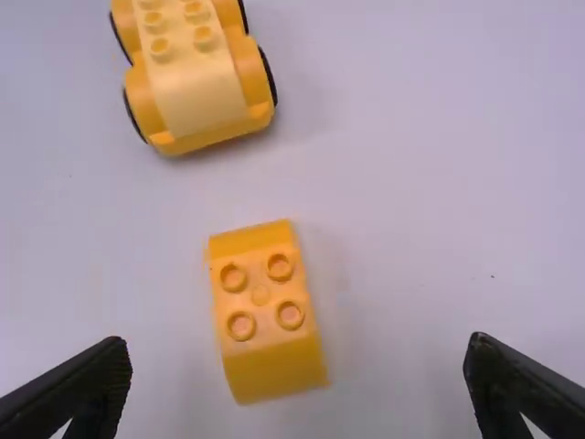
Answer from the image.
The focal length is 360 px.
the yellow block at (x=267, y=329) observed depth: 11.3 centimetres.
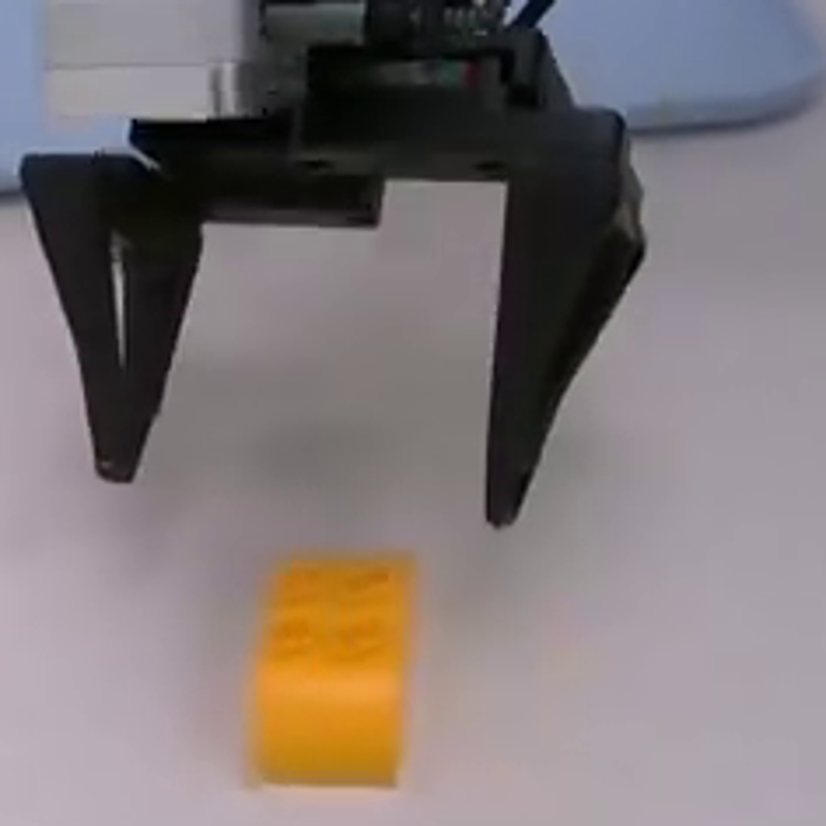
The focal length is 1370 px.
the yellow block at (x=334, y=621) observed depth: 31.0 centimetres.
